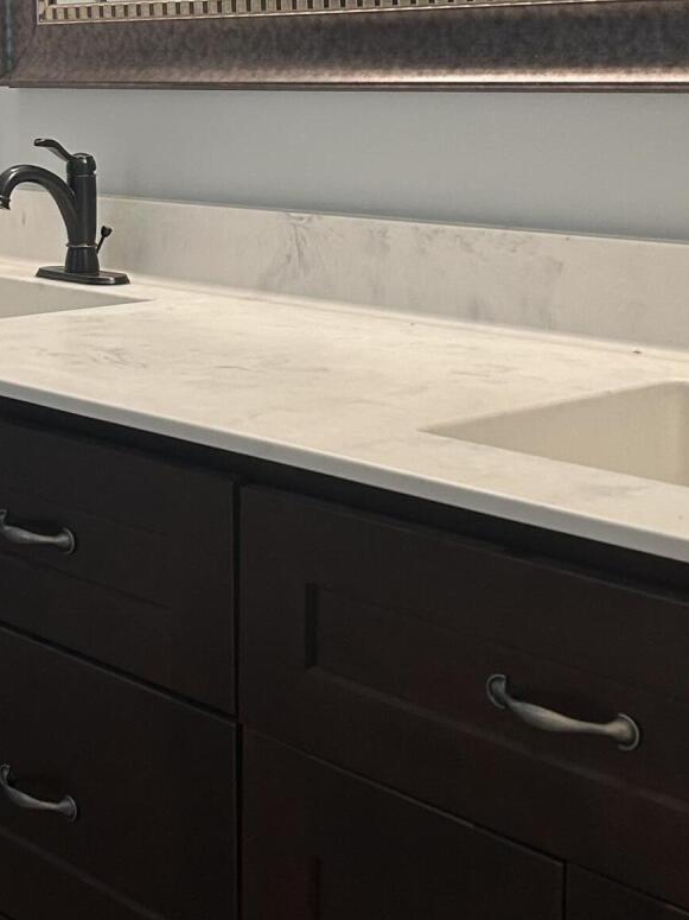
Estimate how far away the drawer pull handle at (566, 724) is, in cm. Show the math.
Edge pixels: (485, 693), (639, 742)
Physical size ≈ 9.9 cm
Apparent size = √((639 - 485)² + (742 - 693)²) = 162 px
Focal length ≈ 1780 px
Distance = focal length · physical size / apparent size = 1780 · 9.9 / 162 = 108.8 cm
